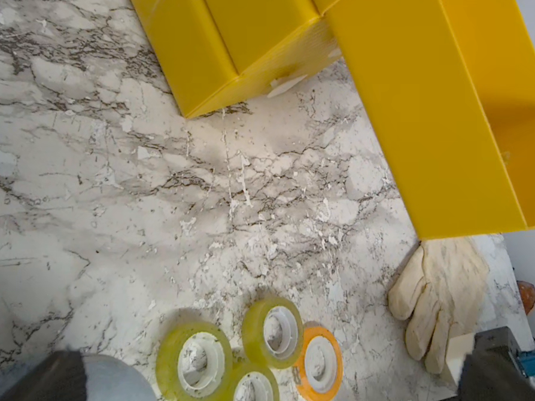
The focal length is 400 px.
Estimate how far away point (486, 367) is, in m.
0.085
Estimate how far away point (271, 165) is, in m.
0.379
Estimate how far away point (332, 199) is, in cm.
42.4
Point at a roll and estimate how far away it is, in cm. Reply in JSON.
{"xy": [192, 362], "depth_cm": 26.5}
